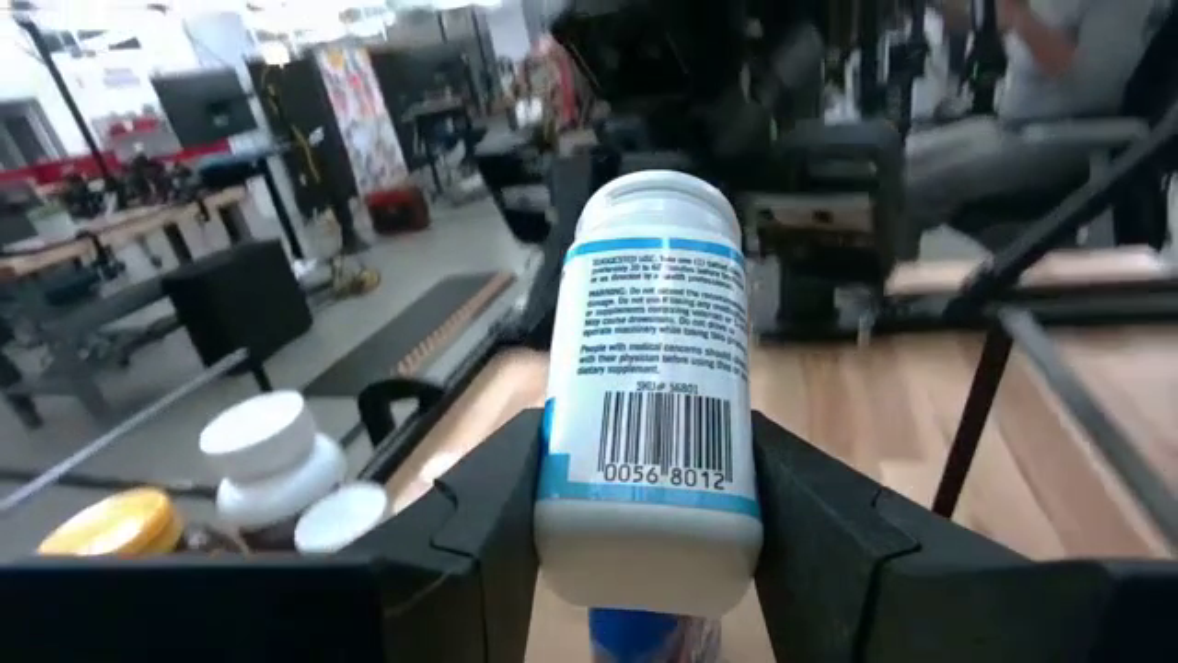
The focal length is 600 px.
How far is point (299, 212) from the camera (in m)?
4.079
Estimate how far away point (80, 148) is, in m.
3.197
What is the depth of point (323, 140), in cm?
406.3
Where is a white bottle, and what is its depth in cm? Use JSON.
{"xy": [656, 348], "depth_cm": 9.0}
